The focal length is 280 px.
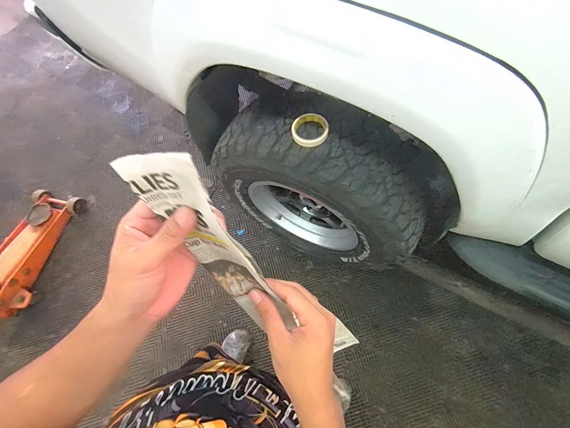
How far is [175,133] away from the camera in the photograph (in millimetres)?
1731

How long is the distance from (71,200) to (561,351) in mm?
2355

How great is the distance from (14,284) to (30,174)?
839 millimetres

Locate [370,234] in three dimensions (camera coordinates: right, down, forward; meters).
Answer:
(0.256, 0.061, 0.841)

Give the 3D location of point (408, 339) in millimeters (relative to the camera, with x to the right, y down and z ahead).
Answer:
(523, 529, 1186)

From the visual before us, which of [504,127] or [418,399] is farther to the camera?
[418,399]

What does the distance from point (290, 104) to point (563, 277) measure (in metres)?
0.942

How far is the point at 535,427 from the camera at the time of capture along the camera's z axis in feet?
3.557

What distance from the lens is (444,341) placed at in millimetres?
1192

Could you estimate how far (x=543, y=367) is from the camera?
1145mm

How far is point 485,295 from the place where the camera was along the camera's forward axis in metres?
1.265

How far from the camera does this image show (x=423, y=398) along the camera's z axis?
109.0 centimetres

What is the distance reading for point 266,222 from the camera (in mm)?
1321

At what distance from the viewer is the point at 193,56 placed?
0.636 meters

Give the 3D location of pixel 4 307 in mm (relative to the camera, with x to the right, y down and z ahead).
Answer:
(-1228, 411, 1231)

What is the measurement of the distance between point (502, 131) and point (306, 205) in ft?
2.502

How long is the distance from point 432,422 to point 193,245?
1.256 metres

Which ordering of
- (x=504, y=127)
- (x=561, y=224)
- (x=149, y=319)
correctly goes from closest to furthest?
(x=149, y=319)
(x=504, y=127)
(x=561, y=224)

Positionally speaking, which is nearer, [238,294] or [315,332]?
[315,332]

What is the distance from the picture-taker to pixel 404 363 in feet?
3.814

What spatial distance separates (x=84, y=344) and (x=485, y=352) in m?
1.439

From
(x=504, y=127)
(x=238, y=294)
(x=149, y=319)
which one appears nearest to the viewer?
(x=149, y=319)
